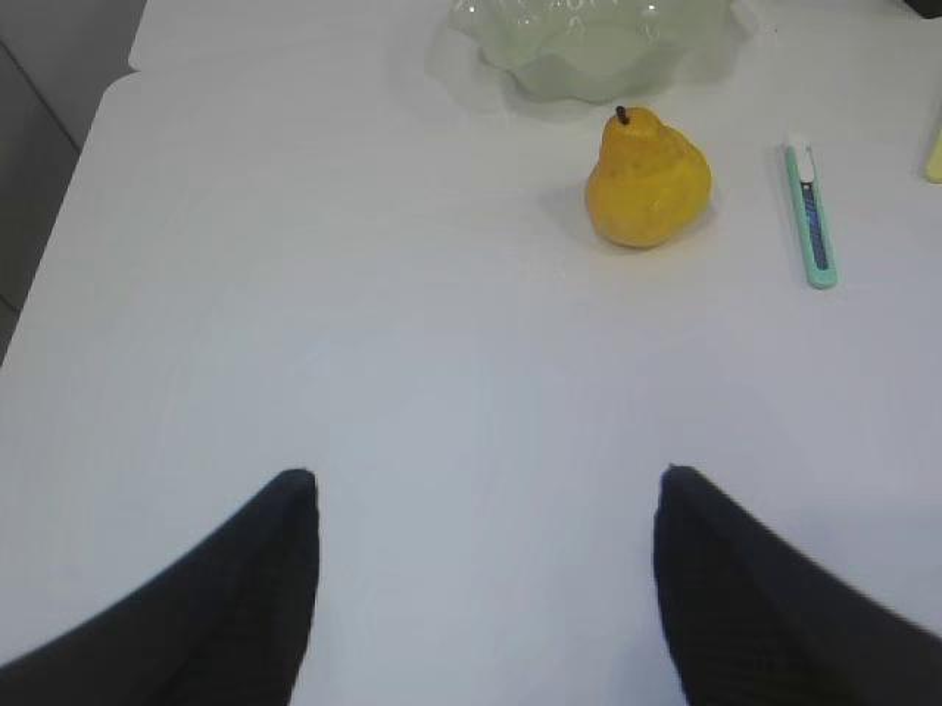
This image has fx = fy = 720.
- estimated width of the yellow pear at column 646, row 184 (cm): 7.2
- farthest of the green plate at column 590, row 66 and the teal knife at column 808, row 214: green plate
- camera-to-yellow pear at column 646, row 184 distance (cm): 41.4
